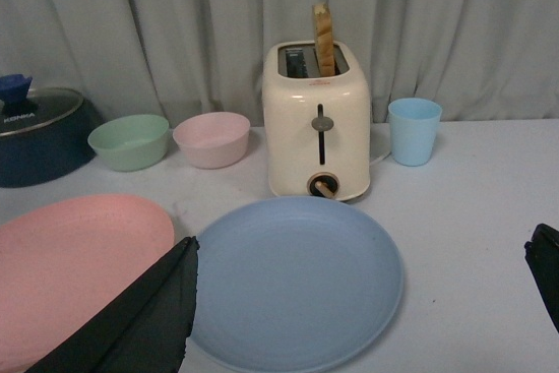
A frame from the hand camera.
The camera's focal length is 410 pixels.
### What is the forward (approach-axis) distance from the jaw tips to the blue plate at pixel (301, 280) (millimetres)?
Roughly 221 mm ahead of the tips.

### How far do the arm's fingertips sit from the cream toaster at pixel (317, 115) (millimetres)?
Roughly 357 mm.

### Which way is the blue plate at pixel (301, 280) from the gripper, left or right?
I'm going with left.

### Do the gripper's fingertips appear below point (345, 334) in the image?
No.

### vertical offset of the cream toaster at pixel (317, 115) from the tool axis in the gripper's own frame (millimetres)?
It's 125 mm down in the gripper's frame.

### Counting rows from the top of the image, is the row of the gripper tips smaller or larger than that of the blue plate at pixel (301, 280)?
The row number is smaller for the gripper tips.

